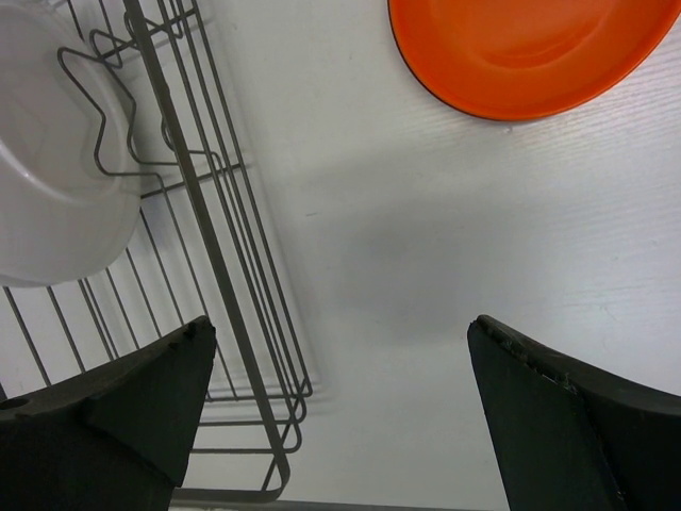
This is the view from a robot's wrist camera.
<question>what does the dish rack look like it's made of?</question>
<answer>Metal wire</answer>
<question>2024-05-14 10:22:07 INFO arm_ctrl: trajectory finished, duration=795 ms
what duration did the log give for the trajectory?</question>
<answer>795 ms</answer>
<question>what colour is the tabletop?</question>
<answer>White</answer>
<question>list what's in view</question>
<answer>A wire dish rack holding a white dish, an orange plate, a white tabletop and two dark gripper fingers.</answer>
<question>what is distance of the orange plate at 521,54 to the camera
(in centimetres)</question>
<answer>23.8 cm</answer>
